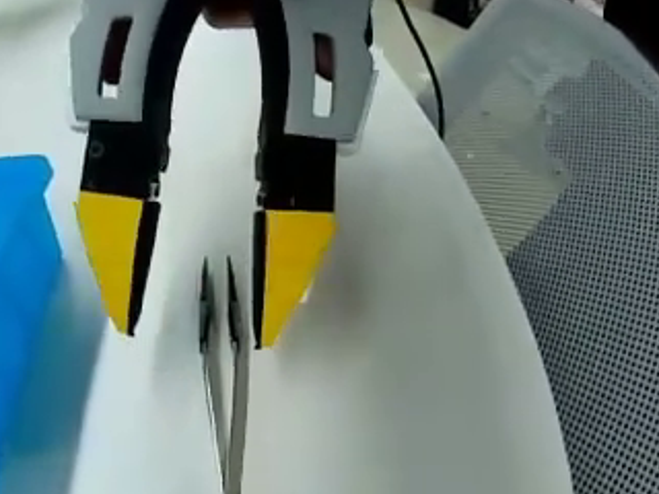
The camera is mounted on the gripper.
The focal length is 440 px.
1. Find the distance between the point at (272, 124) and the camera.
0.122m from the camera.
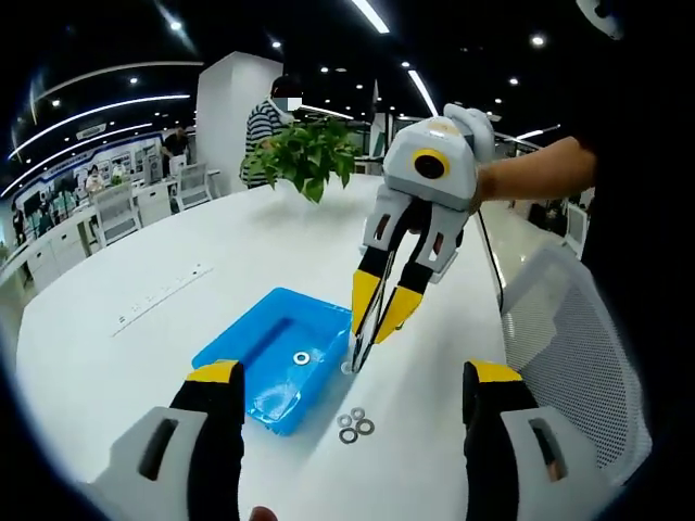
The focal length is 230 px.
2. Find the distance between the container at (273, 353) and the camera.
0.265m from the camera.
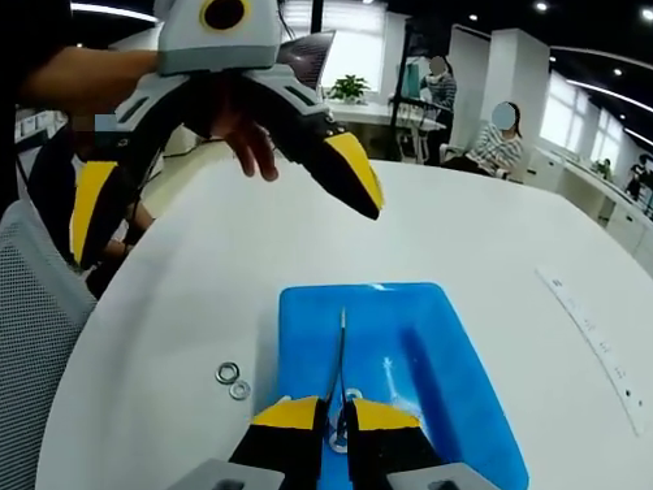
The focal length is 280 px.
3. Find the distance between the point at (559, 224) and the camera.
0.498m from the camera.
